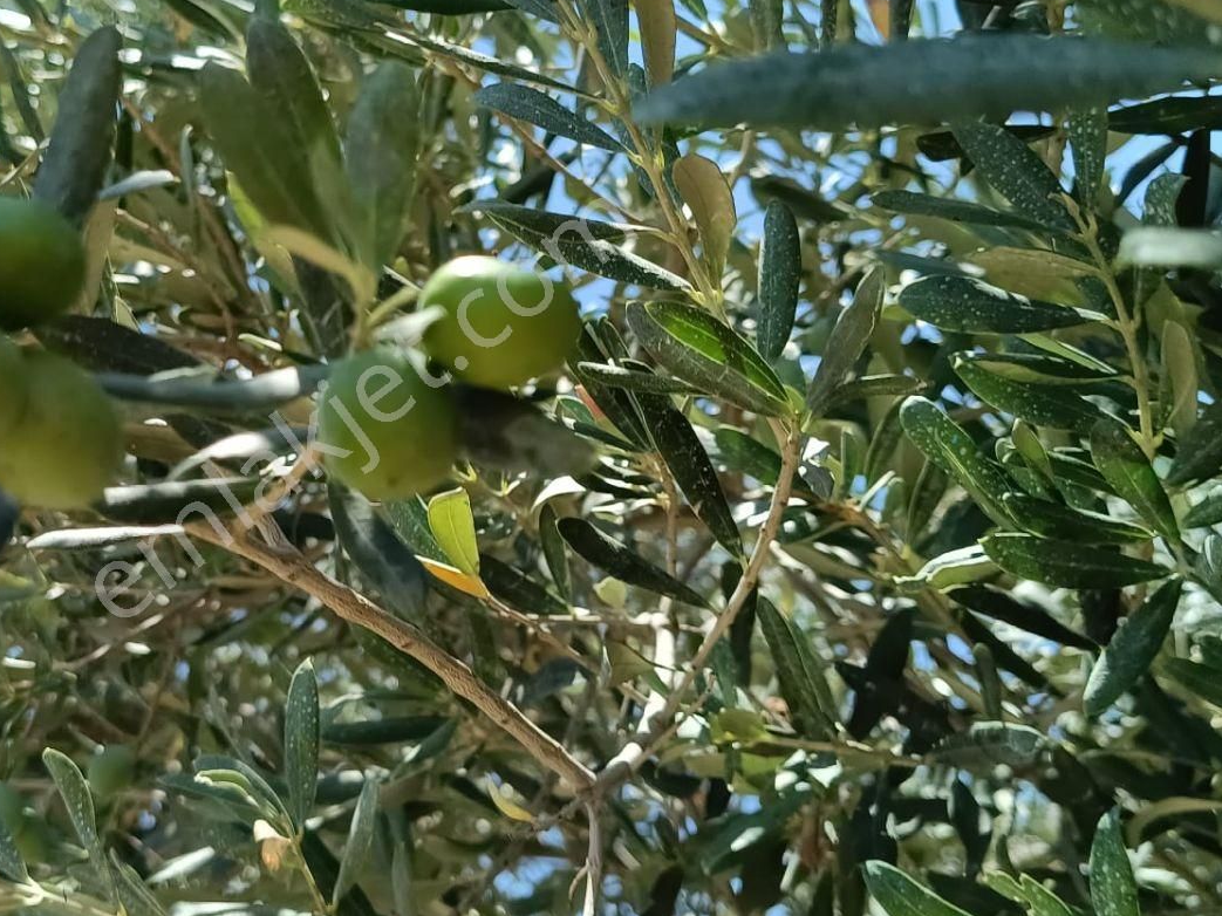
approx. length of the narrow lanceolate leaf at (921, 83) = 0.05 m
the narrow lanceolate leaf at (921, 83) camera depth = 0.20 m
